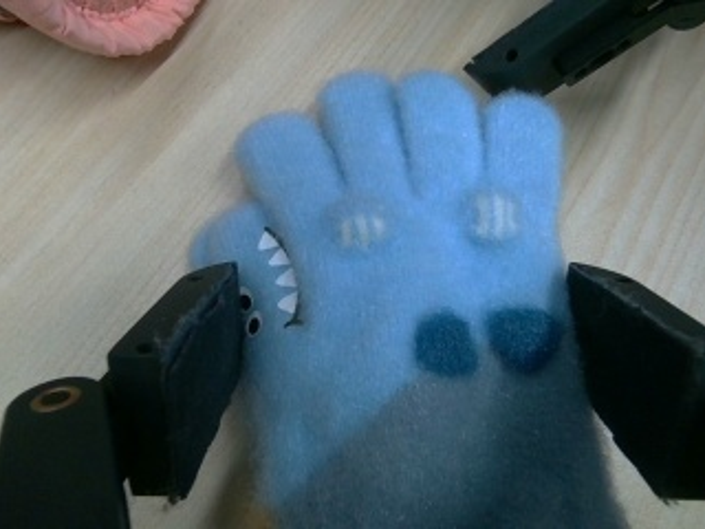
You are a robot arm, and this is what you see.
Between the surface at 448,62 and the surface at 496,428, the more distant from the lens is the surface at 448,62.
Relative to the camera, the surface at 126,225 sits at a depth of 4.6 inches.
The camera sees the surface at 205,128 at a depth of 5.0 inches.
The real-world distance between the surface at 205,128 and the surface at 543,474 is approximately 4.4 inches.
From where the picture was taken, the surface at 666,265 is about 4.9 inches away.
The surface at 543,474 sits 2.8 inches from the camera.
The range from the camera to the surface at 302,505 is 2.8 inches.
